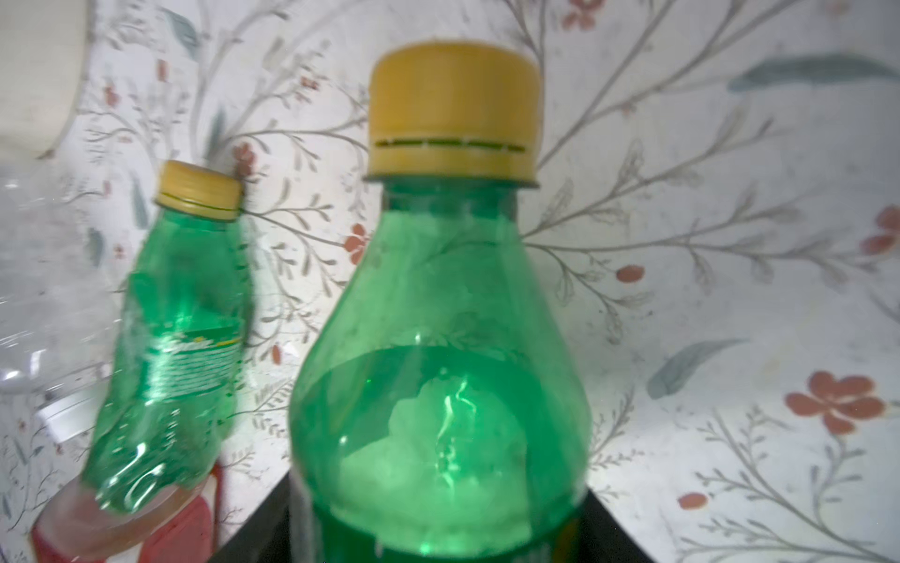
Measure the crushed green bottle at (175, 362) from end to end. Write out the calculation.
Actual size ≈ 15.8 cm
Endpoints: (142, 507), (220, 174)
Size in the image = √((220 − 142)² + (507 − 174)²) = 342 px
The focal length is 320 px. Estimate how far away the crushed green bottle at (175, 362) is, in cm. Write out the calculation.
Distance = focal length × actual size / size in the image = 320 × 15.8 / 342 = 14.8 cm
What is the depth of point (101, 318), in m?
0.221
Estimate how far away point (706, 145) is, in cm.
9.3
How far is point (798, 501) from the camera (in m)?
0.098
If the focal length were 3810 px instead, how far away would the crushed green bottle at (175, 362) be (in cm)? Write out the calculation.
Distance = focal length × actual size / size in the image = 3810 × 15.8 / 342 = 176.0 cm
